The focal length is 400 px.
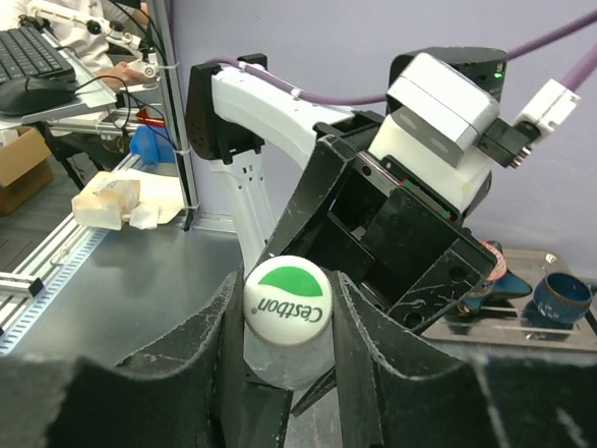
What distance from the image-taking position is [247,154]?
518 mm

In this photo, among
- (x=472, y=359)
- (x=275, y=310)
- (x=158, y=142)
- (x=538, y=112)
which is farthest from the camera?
(x=158, y=142)

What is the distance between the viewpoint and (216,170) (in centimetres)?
51.6

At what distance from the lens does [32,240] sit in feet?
6.636

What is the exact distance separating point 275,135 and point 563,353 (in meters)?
0.628

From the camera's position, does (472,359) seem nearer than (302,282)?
No

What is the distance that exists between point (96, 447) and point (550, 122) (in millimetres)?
181

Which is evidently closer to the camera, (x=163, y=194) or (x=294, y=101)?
(x=294, y=101)

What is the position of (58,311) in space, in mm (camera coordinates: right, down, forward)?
(-437, 158, 713)

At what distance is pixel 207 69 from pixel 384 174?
0.301 m

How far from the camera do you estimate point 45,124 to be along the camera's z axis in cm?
151.4

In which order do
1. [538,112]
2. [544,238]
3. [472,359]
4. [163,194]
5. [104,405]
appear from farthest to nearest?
[163,194] > [544,238] > [472,359] > [538,112] > [104,405]

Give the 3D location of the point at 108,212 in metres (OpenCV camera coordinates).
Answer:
(-0.399, -0.025, 0.829)

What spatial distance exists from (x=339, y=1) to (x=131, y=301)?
2.080ft

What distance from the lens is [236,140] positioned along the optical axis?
19.74 inches

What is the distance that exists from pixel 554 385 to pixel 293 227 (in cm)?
19.2

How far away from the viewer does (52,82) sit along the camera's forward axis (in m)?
0.530

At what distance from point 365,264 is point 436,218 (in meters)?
0.057

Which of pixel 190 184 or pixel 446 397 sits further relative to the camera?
pixel 190 184

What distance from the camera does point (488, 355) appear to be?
655 mm

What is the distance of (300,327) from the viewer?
130 millimetres

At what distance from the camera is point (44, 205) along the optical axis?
226.8 cm

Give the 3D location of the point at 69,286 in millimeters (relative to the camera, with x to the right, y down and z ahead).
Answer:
(-443, 121, 760)
